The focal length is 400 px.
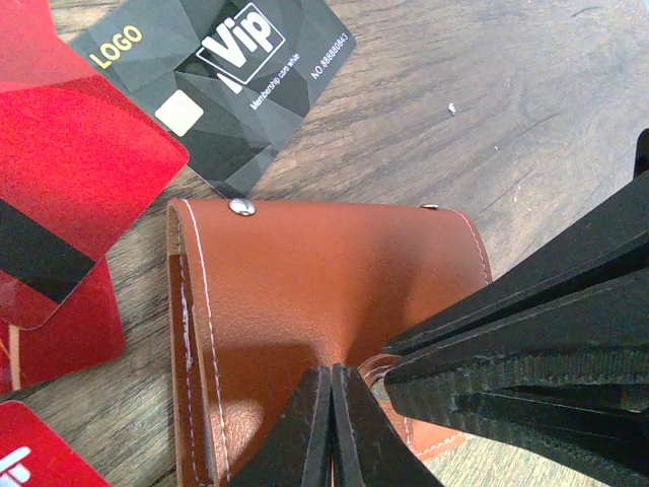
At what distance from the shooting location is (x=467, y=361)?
83mm

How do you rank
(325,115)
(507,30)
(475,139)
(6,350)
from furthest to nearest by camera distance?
(507,30), (475,139), (325,115), (6,350)

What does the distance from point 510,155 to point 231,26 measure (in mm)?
152

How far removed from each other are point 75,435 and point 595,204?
30.0 cm

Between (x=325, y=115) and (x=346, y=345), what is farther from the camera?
(x=325, y=115)

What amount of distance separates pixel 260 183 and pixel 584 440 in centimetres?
10.3

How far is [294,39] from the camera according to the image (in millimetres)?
131

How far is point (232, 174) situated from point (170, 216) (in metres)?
0.023

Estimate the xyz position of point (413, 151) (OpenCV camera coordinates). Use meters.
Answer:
(0.034, -0.038, 0.159)

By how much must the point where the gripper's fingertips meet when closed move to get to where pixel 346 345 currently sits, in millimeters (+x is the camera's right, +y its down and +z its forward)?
(4, -9, 7)

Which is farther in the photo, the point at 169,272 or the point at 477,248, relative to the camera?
the point at 477,248

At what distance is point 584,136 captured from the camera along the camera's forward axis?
27.0cm

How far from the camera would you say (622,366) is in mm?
66

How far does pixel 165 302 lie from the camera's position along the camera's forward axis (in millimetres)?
95

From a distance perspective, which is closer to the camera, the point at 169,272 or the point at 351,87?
the point at 169,272

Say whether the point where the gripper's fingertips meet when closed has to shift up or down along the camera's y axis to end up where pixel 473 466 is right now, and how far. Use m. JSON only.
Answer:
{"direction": "down", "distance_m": 0.049}

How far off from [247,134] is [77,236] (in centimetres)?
5.2

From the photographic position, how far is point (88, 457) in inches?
3.20

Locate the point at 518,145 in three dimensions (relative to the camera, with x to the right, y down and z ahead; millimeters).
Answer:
(102, -54, 212)

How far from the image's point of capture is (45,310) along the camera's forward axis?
0.262 feet

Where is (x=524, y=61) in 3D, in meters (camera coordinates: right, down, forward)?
(0.116, -0.110, 0.233)

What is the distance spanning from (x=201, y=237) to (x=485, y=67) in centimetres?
18.3

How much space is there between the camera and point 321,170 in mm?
130

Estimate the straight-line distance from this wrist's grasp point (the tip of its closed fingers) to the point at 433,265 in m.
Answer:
0.053

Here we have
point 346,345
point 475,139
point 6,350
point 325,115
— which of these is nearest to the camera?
point 6,350

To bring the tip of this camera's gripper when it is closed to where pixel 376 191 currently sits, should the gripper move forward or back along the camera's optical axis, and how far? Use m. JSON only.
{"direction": "forward", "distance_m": 0.048}

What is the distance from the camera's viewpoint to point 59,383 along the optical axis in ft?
0.264
